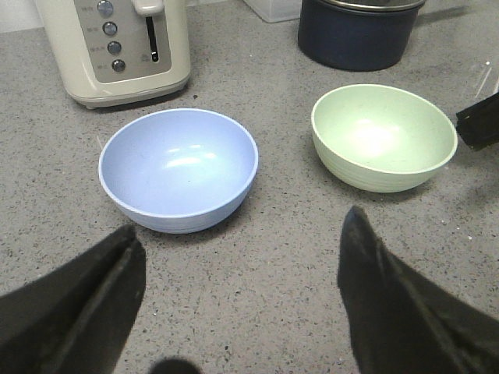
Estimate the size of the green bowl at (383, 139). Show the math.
Actual size ≈ 12.8 cm
Opposite edges: (313, 138), (457, 138)
Size in pixels = 457 − 313 = 144 px
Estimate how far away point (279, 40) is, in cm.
59.5
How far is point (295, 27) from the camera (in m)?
0.63
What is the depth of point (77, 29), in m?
0.38
